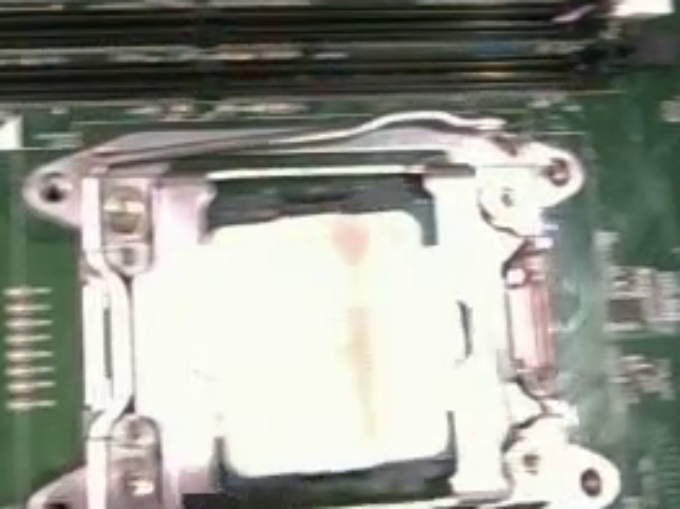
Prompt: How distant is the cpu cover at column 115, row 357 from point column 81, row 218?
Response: 25 mm

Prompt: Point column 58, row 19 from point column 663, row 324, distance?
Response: 126 mm

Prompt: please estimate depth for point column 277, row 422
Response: 179 mm

